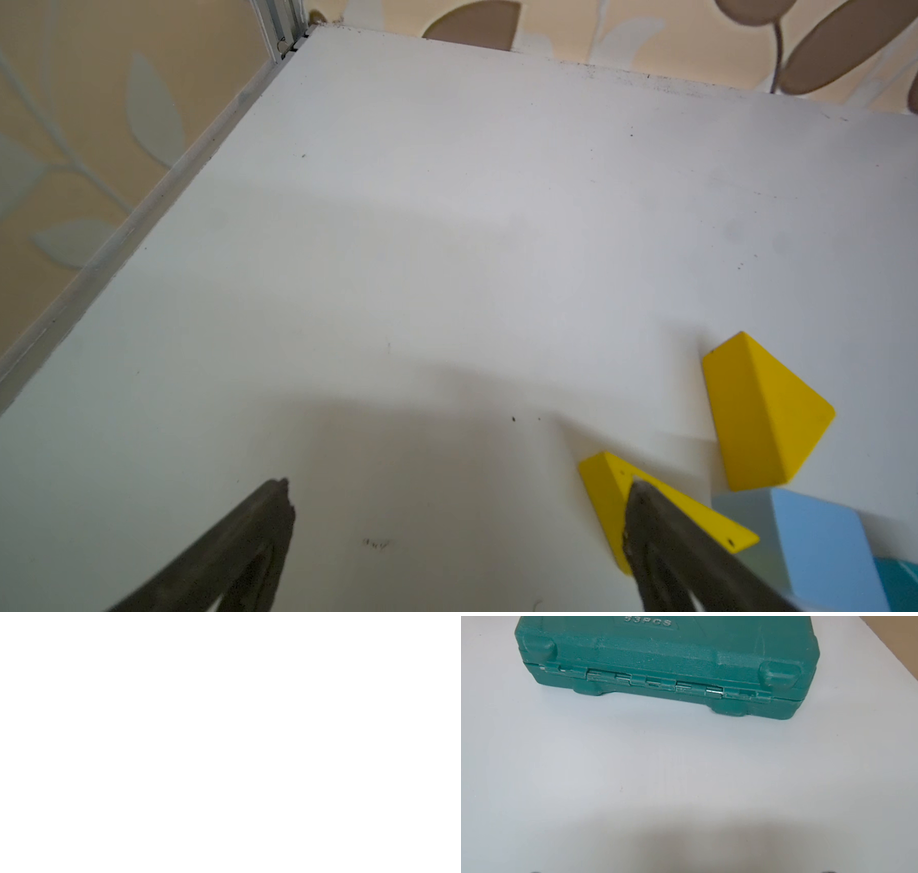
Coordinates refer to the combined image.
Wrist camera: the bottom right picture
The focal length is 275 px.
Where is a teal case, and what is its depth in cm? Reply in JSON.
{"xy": [661, 633], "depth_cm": 22.2}
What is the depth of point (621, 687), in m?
0.241
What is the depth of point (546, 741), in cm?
22.0
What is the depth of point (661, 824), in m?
0.181
